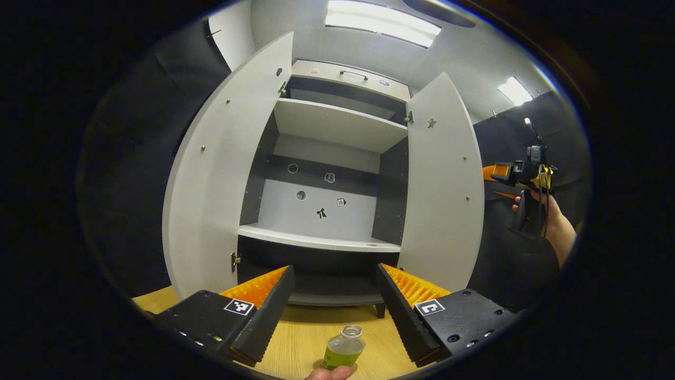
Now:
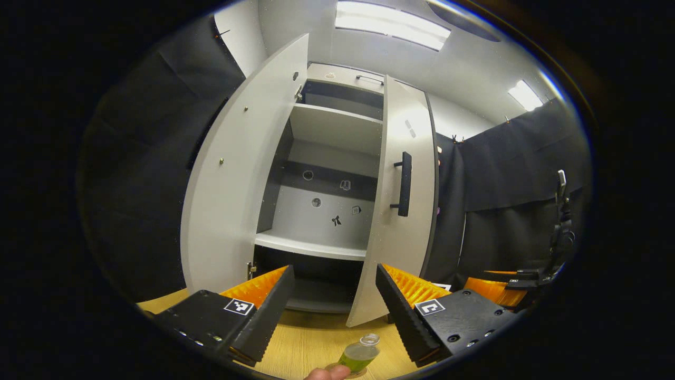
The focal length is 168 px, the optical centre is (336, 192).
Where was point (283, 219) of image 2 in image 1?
[269, 212]
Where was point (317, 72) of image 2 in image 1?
[301, 68]
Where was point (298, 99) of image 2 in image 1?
[282, 94]
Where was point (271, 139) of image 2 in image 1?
[254, 132]
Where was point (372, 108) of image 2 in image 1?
[355, 102]
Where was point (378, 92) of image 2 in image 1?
[362, 86]
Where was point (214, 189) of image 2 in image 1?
[196, 176]
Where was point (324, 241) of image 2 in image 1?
[310, 232]
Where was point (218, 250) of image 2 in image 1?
[200, 238]
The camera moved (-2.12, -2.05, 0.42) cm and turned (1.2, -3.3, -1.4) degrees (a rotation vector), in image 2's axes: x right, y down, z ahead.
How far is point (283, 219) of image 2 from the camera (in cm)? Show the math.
In image 1: (269, 212)
Lens distortion: small
Corrected for the turn = (269, 212) rotated by (-1.2, 3.3, 1.4) degrees = (279, 214)
Parallax in y = 214 - 219 = -5 px, too small to triangulate
Depth ≈ 64.4 cm
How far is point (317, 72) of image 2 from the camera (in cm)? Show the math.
In image 1: (301, 68)
Lens distortion: too large to triangulate
Depth ≈ 52.9 cm
